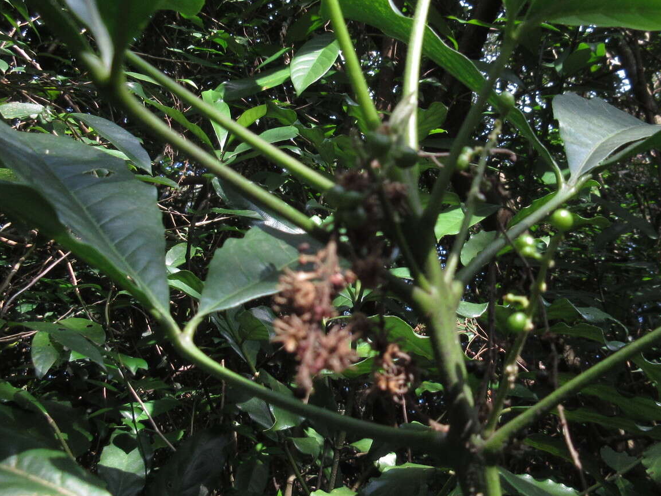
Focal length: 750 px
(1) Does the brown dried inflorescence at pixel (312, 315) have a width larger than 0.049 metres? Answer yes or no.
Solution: No.
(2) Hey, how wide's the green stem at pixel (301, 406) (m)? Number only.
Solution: 0.004
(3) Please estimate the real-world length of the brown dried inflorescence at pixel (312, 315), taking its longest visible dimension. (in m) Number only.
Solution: 0.038
